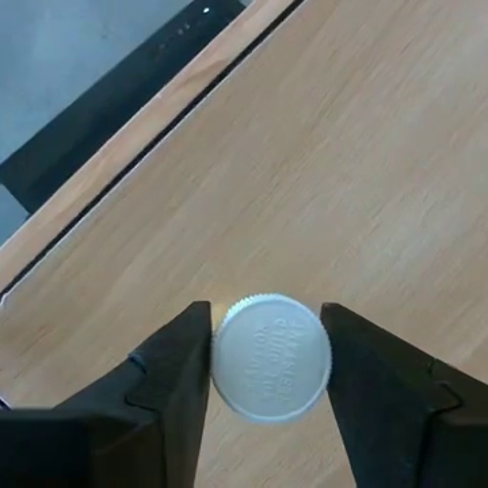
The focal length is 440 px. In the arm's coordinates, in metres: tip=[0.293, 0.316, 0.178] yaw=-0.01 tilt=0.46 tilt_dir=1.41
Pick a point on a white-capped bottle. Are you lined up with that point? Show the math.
White-capped bottle: pixel (270, 355)
Going straight down, the gripper lands at: (273, 324)
Error right in the picture: about -0.003 m
Error up in the picture: about -0.005 m
Picture right, in the arm's axes = (cos(yaw), sin(yaw)) = (cos(-0.01), sin(-0.01)) = (1.000, -0.010)
Picture up, in the arm's axes = (-sin(yaw), cos(yaw)) = (0.010, 1.000)
Move = error right * picture right + error up * picture up = -0.003 * (1.000, -0.010) + (-0.005) * (0.010, 1.000) = (-0.003, -0.005) m
Target = tip + move = (0.293, 0.316) + (-0.003, -0.005) = (0.290, 0.311) m
Distance to move = sqrt((-0.003)^2 + (-0.005)^2) = 0.006 m
Lined up (within 0.02 m)? 0.006 < 0.02, so yes
